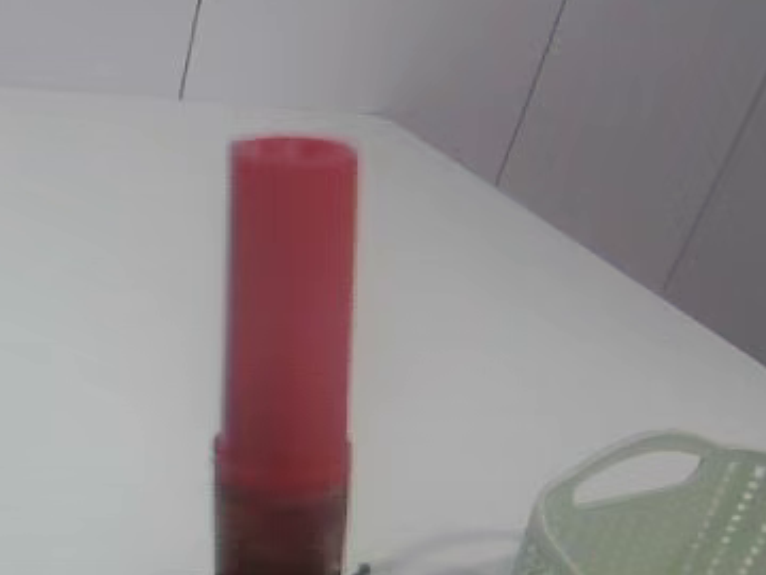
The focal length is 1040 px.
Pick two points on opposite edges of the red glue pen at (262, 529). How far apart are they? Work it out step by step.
Real size ≈ 1.3 cm
Edge pixels: (217, 528), (343, 532)
Size in the image = √((343 − 217)² + (532 − 528)²) = 126 px
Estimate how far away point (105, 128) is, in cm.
79.3
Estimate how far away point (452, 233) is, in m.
0.779
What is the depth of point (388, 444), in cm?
51.3
